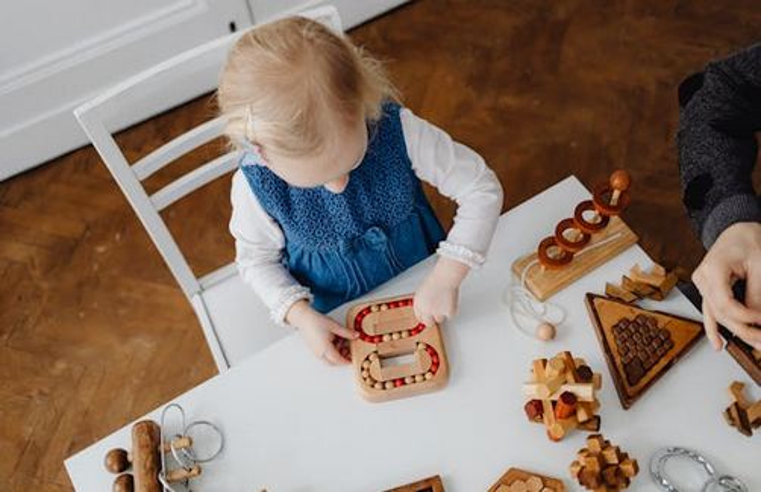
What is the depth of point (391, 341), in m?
0.938
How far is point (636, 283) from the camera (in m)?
0.933
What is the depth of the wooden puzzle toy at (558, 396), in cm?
84.8
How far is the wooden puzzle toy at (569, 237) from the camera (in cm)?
97.2
